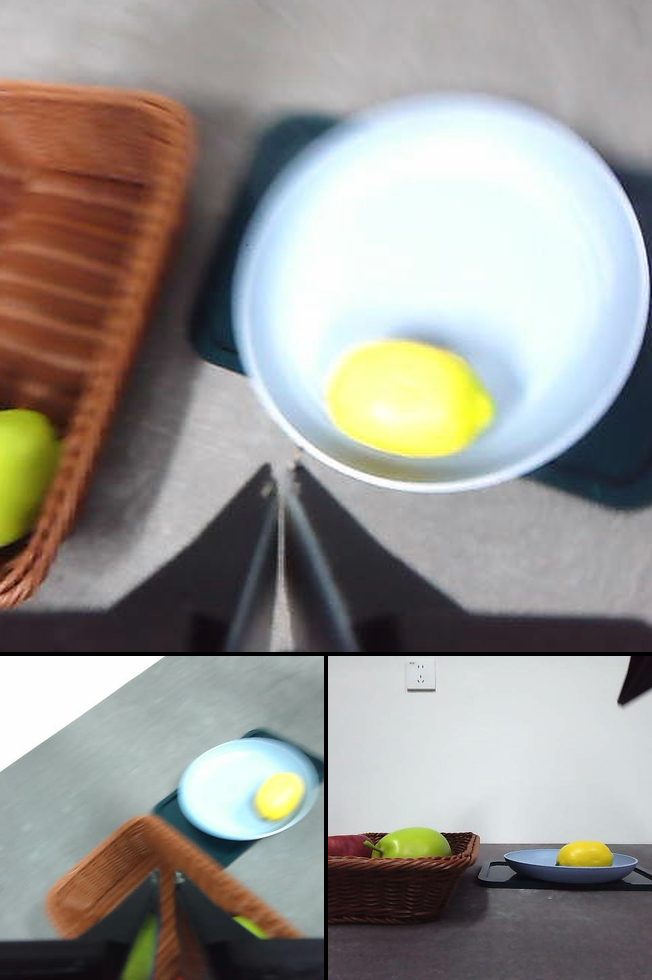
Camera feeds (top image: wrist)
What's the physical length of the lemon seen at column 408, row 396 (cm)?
7.4 cm.
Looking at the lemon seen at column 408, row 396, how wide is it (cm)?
5.3 cm.
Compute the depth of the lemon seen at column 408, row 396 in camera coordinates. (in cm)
29.4 cm.
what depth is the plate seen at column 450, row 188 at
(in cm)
35.9 cm.
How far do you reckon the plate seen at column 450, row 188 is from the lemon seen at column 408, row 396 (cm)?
12.9 cm.
